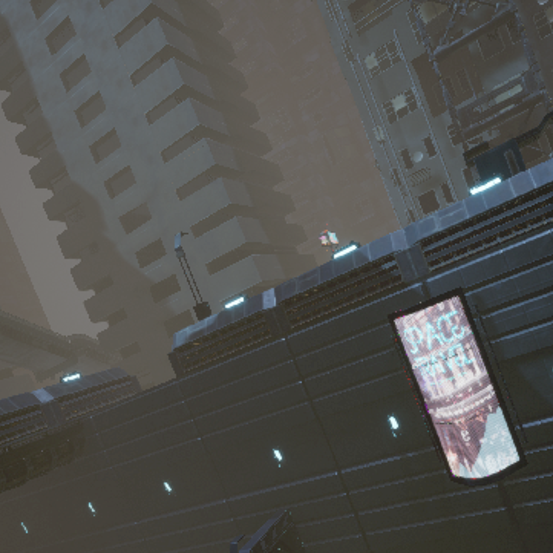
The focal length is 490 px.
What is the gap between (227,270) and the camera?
37.6m

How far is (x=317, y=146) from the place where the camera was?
6899 cm

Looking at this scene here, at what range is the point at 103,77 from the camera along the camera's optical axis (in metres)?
41.8

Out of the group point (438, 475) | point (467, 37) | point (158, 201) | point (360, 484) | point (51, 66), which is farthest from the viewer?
point (51, 66)

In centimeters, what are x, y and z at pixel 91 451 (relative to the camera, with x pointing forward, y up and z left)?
(2520, -924, 963)

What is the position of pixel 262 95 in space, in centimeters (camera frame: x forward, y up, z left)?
(7144, 2337, 145)

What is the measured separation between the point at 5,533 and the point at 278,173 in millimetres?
35337

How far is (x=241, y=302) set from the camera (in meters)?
21.9

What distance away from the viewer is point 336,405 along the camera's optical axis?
62.4ft

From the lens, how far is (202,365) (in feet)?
76.1

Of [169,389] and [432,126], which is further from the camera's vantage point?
[432,126]

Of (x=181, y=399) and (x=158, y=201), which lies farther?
(x=158, y=201)

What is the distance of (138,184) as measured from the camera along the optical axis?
134 ft

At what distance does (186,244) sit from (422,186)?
714 inches

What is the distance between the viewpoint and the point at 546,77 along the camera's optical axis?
1056 inches

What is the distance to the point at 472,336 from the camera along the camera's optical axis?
53.5ft

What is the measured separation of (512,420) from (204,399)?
12935 millimetres

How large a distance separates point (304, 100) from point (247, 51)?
9.36 m

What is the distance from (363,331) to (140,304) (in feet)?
89.1

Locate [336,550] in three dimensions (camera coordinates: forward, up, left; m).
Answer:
(19.21, -11.78, -2.56)

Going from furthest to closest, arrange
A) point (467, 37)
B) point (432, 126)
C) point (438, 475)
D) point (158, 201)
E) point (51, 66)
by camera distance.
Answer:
point (51, 66) → point (158, 201) → point (432, 126) → point (467, 37) → point (438, 475)

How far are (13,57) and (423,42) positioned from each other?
113ft

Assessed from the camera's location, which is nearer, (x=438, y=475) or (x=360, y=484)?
(x=438, y=475)
